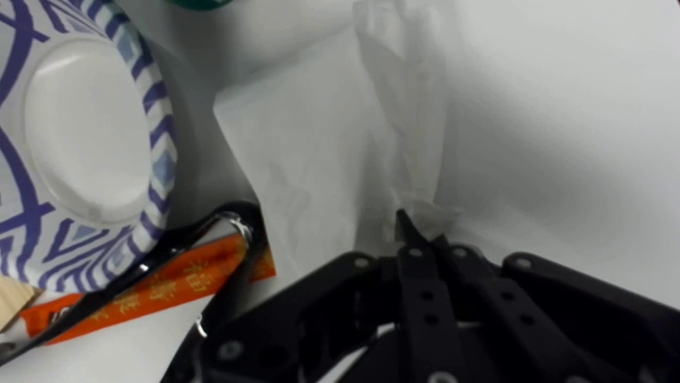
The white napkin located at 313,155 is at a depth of 17.0 cm.
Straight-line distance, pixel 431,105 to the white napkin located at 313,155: 5.4 cm.
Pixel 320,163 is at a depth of 16.9 cm.
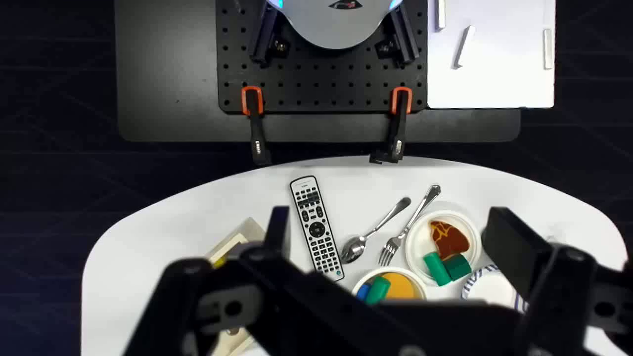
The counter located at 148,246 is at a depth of 66.6 cm.
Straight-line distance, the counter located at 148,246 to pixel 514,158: 138.7 cm.
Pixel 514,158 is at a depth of 147.7 cm.
